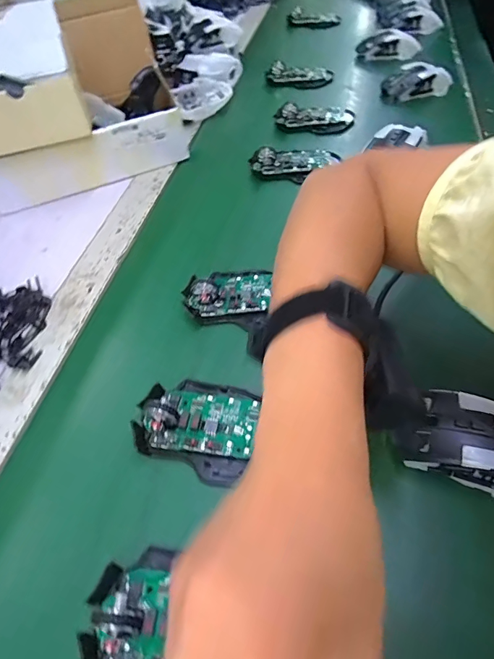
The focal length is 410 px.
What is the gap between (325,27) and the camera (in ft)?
2.826

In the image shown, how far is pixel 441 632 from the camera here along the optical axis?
0.266m

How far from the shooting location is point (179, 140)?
53.8 centimetres

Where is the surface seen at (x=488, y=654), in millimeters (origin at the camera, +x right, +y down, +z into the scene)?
(143, 191, 259)

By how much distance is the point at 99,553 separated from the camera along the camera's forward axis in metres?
0.519

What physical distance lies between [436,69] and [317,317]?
60.9 centimetres

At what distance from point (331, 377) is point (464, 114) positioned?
0.646 meters

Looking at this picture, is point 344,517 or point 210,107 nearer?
point 344,517

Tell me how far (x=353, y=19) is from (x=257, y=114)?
17.66 inches

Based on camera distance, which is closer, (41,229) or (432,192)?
(432,192)

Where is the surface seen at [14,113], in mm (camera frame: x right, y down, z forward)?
(-259, -241, 430)

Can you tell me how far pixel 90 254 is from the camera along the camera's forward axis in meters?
0.460

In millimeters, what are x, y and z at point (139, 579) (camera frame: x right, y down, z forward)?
(-66, 152, 259)

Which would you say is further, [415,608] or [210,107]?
[210,107]

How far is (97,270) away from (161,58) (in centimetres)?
42.3

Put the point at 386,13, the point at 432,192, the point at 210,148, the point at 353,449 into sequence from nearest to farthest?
the point at 353,449, the point at 432,192, the point at 210,148, the point at 386,13

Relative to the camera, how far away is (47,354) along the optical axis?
376 mm

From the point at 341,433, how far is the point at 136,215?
0.407m

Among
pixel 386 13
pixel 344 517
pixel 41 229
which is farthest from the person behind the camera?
pixel 386 13

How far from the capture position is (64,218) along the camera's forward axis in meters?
0.509

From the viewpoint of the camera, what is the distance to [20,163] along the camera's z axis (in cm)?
47.7

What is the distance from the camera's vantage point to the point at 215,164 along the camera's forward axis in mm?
734

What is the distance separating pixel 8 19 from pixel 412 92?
567 millimetres
